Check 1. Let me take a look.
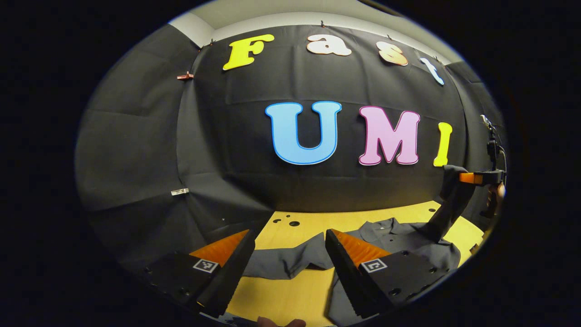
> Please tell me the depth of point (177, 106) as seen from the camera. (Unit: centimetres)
Its depth is about 53.8 cm.
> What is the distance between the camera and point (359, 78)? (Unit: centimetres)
Roughly 50.4 cm.
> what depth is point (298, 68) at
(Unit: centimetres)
The depth is 53.4 cm.
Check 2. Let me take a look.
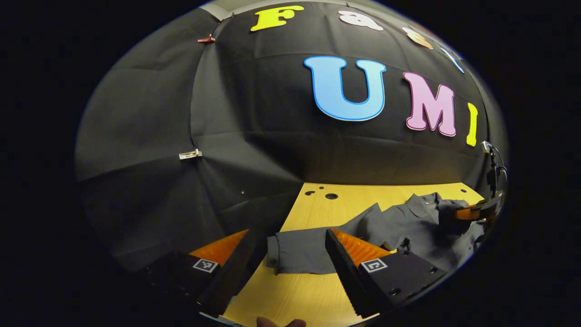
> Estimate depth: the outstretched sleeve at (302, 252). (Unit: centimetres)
About 26.9 cm from the camera.
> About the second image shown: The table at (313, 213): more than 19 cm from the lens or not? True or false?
True.
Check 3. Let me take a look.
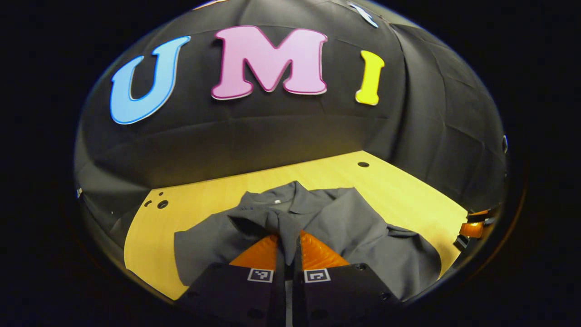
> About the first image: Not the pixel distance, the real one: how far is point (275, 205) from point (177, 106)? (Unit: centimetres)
It comes to 83.9 cm.
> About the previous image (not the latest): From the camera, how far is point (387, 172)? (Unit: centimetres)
About 56.4 cm.
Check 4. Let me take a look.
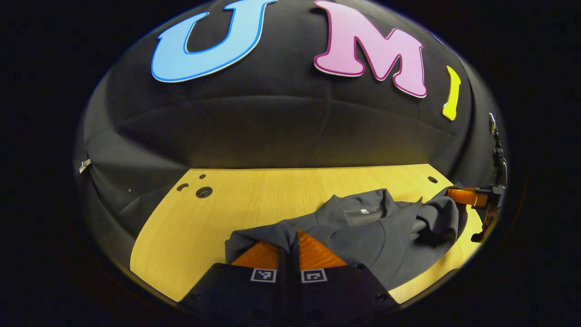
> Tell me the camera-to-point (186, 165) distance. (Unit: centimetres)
Maybe 41.8 cm.
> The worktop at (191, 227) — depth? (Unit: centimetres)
Looks like 23.1 cm.
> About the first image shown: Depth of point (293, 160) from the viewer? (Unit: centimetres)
About 64.3 cm from the camera.
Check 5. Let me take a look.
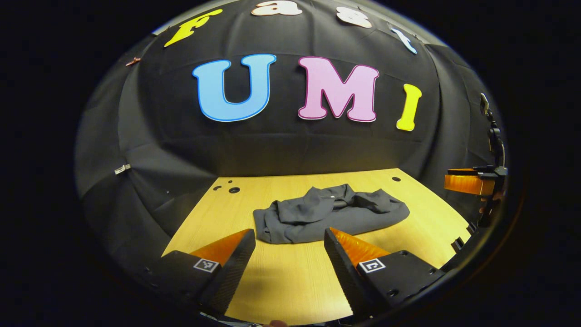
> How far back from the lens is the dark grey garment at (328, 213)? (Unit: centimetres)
I'd estimate 38.5 cm.
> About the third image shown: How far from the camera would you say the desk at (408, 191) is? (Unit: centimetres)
The depth is 39.1 cm.
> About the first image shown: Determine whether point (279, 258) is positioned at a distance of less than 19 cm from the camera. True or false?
False.
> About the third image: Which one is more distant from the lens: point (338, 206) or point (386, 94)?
Looks like point (386, 94).
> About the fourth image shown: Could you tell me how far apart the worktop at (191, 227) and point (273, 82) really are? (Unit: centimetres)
Best guess: 38.8 cm.
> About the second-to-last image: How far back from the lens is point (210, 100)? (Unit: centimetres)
It's roughly 26.0 cm from the lens.
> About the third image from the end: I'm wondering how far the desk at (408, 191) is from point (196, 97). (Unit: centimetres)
I get 77.0 cm.
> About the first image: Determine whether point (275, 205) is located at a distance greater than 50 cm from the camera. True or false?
True.
